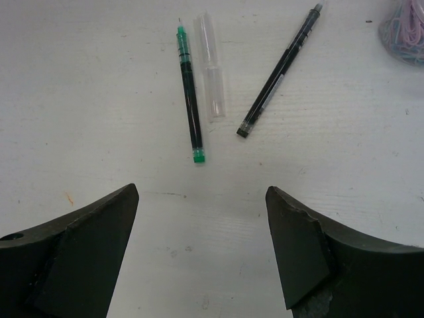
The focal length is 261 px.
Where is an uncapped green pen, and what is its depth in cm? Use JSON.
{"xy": [190, 93], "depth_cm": 21.9}
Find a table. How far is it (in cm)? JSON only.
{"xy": [202, 191], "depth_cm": 23.0}
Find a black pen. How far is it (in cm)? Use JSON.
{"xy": [278, 73], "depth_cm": 20.5}
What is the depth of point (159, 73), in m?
0.230
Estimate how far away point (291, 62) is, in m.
0.205
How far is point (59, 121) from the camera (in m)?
0.255
